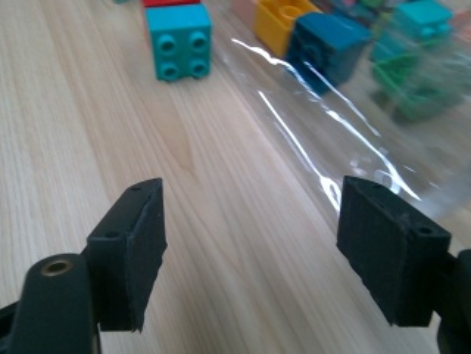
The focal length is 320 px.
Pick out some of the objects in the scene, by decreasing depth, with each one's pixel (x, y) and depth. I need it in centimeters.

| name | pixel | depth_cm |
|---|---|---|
| blue toy block | [414, 24] | 17.5 |
| teal toy block | [424, 19] | 17.4 |
| blue toy block | [180, 36] | 16.0 |
| blue toy block | [331, 46] | 15.8 |

